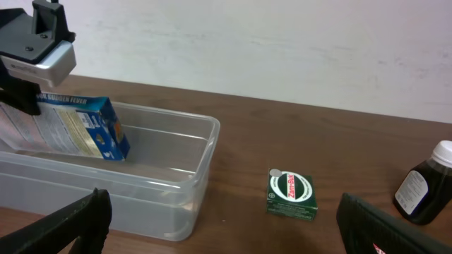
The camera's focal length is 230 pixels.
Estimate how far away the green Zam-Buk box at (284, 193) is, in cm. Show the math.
Real size: about 6.0 cm
Edge pixels: (268, 190), (315, 199)
Size in the image = sqrt((315 - 268)^2 + (199 - 190)^2) = 48 px
Distance = focal length * real size / size in the image = 230 * 6.0 / 48 = 28.8 cm
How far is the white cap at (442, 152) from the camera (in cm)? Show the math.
Real size: about 2.9 cm
Edge pixels: (442, 140), (442, 164)
Size in the image = 164 - 140 = 24 px
Distance = focal length * real size / size in the image = 230 * 2.9 / 24 = 27.8 cm
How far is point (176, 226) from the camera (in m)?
0.238
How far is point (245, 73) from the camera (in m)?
0.581
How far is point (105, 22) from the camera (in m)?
0.567
